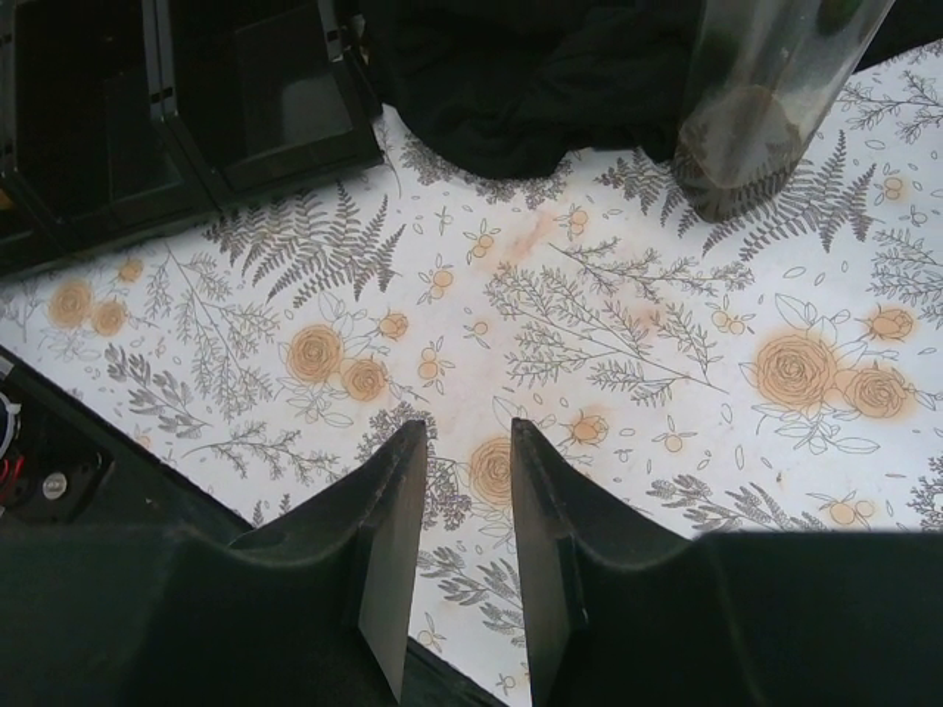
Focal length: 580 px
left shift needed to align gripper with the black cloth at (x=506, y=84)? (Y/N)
N
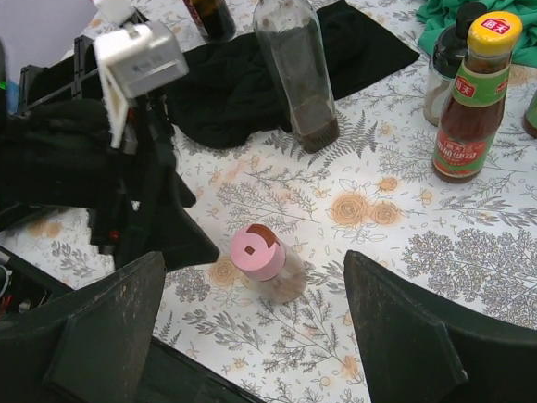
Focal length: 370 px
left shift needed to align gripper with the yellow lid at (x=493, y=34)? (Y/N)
N
